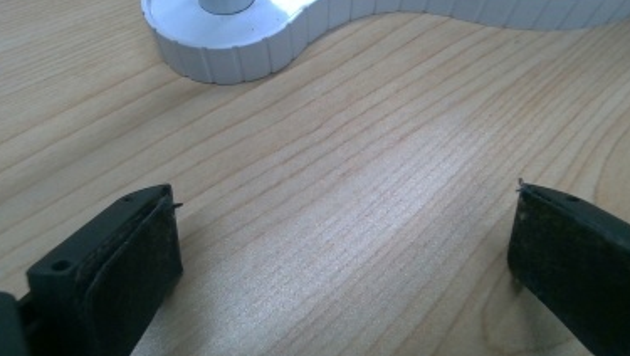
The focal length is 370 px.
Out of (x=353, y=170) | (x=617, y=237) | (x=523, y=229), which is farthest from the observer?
(x=353, y=170)

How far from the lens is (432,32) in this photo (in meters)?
0.138

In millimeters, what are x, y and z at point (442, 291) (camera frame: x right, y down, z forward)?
(33, 29, 95)

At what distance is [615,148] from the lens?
121mm

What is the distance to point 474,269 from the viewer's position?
3.84 inches

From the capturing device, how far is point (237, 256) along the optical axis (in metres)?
0.098

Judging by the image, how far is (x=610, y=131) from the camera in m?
0.125

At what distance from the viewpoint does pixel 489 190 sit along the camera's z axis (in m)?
0.109

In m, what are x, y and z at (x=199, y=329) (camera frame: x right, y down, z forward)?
(-0.029, 0.038, 0.089)

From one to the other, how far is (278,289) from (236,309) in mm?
12

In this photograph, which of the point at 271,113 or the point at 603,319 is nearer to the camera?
the point at 603,319

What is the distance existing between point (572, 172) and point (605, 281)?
0.212ft

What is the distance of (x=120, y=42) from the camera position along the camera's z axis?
0.438ft

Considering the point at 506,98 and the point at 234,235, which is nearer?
the point at 234,235

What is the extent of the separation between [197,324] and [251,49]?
0.270 feet

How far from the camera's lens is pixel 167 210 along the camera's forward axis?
3.08 inches

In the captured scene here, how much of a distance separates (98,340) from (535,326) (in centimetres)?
9.6

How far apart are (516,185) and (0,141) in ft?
0.528

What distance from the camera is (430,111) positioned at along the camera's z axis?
0.398 feet

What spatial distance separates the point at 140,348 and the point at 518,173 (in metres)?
0.116

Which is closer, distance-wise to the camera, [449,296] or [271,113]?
[449,296]

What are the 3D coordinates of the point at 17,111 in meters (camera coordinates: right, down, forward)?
(-0.099, -0.022, 0.118)

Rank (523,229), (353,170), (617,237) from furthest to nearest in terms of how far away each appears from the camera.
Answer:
(353,170) → (523,229) → (617,237)
